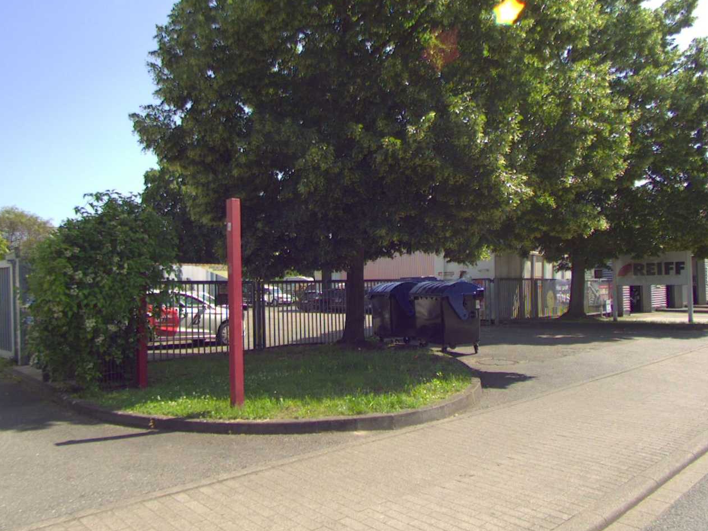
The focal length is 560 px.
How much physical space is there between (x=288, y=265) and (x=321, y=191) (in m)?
2.33

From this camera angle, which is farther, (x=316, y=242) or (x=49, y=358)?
(x=316, y=242)

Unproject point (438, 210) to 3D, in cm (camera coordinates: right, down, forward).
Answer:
(119, -75, 814)

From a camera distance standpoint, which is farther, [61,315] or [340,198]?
[340,198]

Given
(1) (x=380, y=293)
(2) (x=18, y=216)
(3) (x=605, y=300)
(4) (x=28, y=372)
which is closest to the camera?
(4) (x=28, y=372)

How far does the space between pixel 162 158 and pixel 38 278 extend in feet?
13.0

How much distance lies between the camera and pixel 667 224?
17.3 meters

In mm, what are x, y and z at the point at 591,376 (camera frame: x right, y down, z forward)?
(3442, 1568, 8588)

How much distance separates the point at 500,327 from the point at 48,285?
14189 mm

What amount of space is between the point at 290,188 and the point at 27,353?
410cm

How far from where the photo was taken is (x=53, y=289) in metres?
5.78

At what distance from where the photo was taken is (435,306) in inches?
453

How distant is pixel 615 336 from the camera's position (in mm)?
14610

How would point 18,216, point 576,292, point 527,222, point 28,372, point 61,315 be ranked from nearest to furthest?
1. point 61,315
2. point 28,372
3. point 527,222
4. point 576,292
5. point 18,216

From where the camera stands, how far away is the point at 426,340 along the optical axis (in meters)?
12.0

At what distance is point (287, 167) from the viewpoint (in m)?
8.69

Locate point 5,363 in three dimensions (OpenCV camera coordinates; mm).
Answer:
(-5645, 1518, 8486)

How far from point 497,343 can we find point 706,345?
170 inches

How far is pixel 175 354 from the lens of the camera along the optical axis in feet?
32.5

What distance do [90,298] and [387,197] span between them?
13.7 ft

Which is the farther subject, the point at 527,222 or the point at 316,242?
the point at 527,222

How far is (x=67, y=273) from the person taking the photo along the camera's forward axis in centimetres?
598

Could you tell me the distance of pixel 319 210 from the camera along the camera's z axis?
8194mm
